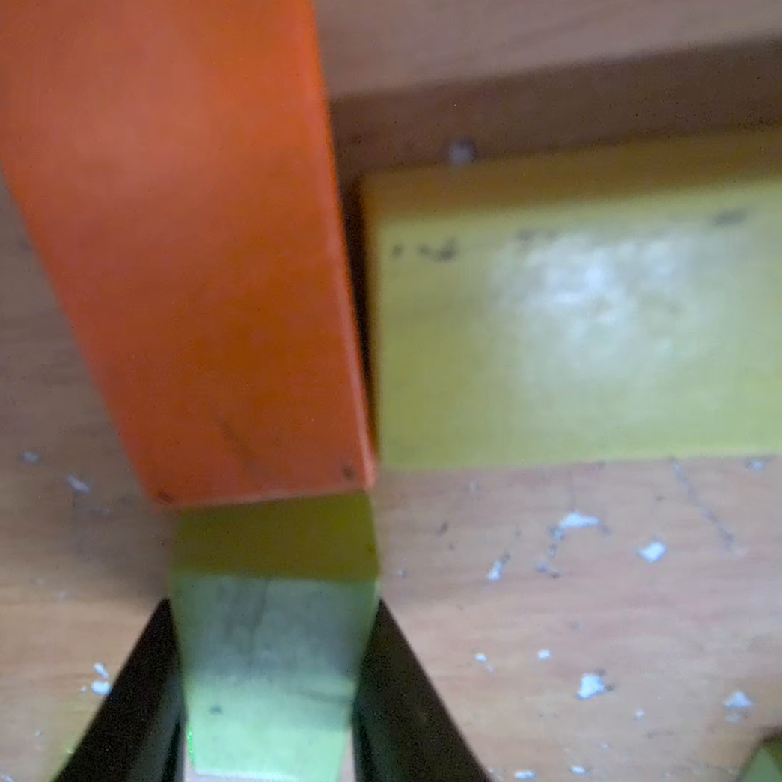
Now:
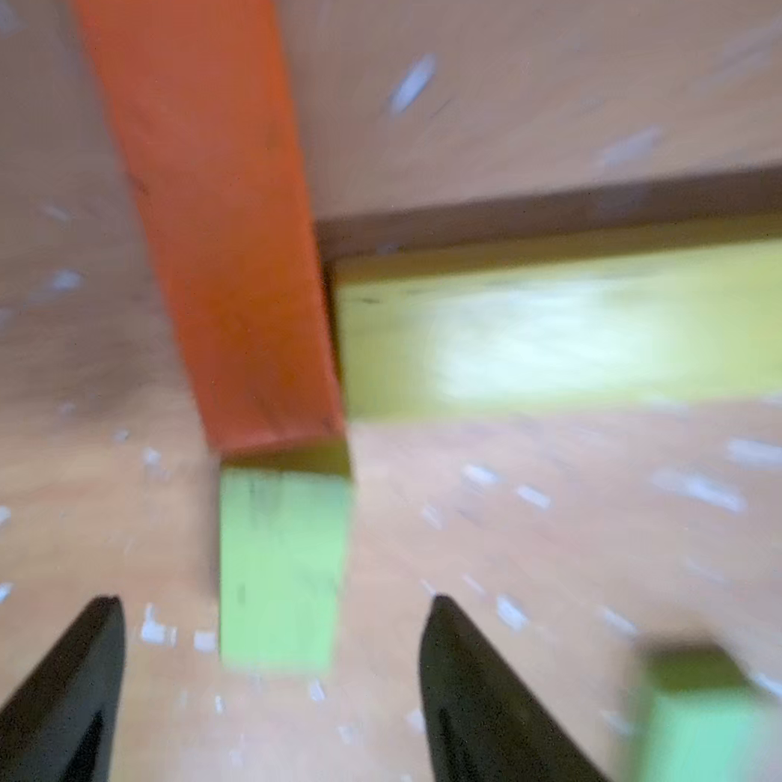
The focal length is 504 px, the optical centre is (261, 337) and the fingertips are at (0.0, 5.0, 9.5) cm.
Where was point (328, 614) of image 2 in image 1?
[339, 743]
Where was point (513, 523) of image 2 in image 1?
[617, 583]
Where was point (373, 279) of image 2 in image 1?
[442, 211]
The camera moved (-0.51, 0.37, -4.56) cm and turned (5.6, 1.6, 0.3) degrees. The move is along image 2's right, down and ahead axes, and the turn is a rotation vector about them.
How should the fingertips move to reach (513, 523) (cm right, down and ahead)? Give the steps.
In image 1: (617, 583)
Lens distortion: small
Corrected for the turn = (617, 583) rotated by (-5.6, -1.6, -0.3) degrees = (616, 640)
Disparity in y = 640 - 523 = 117 px
Pixels from centre = 640 - 337 = 303 px
Depth = (focal length * move down - pixels from centre * move ahead) / disparity = (504 * 0.37 - 303 * (-4.56)) / 117 = (186.48 - (-1381.68)) / 117 = 1568.16 / 117 = 13.4 cm
Right of the camera ≈ 6.7 cm
Down from the camera ≈ 4.6 cm
From the fingertips = (right, down, depth) - fingertips = (6.7, 4.6, 13.4) - (0.0, 5.0, 9.5) = (6.7, -0.4, 3.9) cm
Would closing now pinch that exact spot? no
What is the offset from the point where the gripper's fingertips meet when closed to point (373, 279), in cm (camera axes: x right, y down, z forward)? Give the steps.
In image 1: (442, 211)
Lens distortion: small
Corrected for the turn = (442, 211) rotated by (-5.6, -1.6, -0.3) degrees = (422, 262)
Disparity in x = 422 - 373 = 49 px
Pixels from centre = 422 - 261 = 161 px
Depth = (focal length * move right - pixels from centre * move ahead) / disparity = (504 * (-0.51) - 161 * (-4.56)) / 49 = (-257.04 - (-734.16)) / 49 = 477.12 / 49 = 9.7 cm
Right of the camera = (x - centre x) * depth / focal length = (373 - 261) * 9.7 / 504 = 2.2 cm
Down from the camera = (y - centre y) * depth / focal length = (279 - 337) * 9.7 / 504 = -1.1 cm
From the fingertips = (right, down, depth) - fingertips = (2.2, -1.1, 9.7) - (0.0, 5.0, 9.5) = (2.2, -6.1, 0.2) cm
Would closing now pinch that exact spot? no
